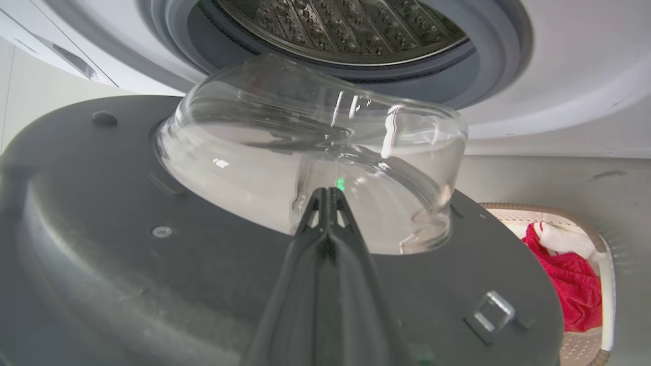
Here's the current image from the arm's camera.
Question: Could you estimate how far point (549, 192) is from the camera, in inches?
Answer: I'd say 18.6 inches.

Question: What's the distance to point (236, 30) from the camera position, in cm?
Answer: Depth: 36.8 centimeters.

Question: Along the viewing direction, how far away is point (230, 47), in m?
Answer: Depth: 0.353 meters.

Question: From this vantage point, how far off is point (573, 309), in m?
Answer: It's roughly 0.367 meters from the lens.

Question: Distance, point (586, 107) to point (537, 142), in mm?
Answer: Close to 170 millimeters.

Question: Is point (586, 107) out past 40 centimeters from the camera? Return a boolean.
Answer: False

